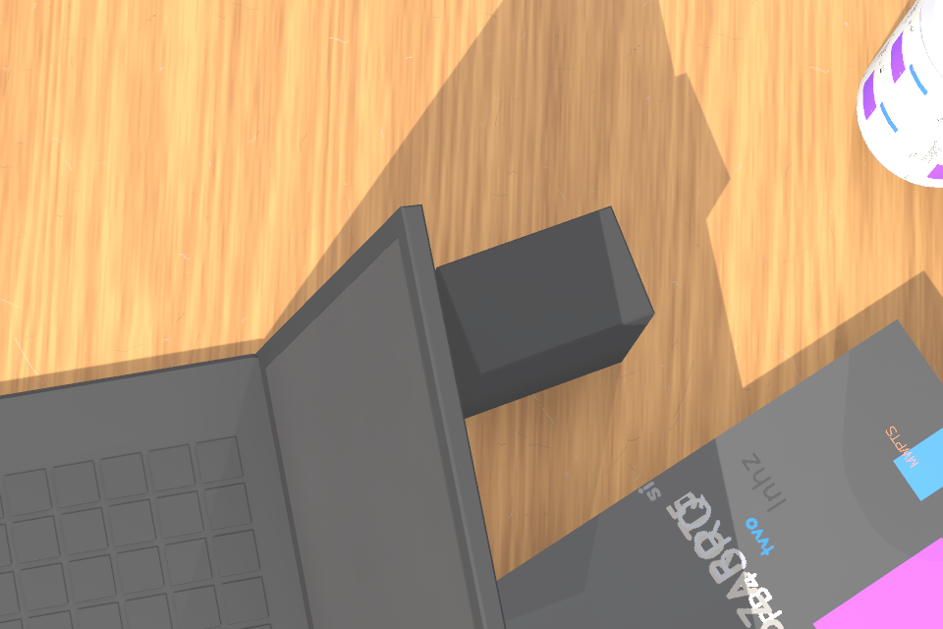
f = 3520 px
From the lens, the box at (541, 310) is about 4.4 feet away.
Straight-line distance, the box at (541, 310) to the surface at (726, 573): 0.4 feet.
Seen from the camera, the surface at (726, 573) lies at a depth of 4.5 feet.
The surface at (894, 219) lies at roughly 4.8 feet from the camera.
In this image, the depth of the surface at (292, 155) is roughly 4.7 feet.
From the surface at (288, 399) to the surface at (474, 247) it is 0.4 feet.
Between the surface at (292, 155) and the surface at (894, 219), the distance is 0.8 feet.
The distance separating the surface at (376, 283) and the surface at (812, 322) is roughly 0.9 feet.
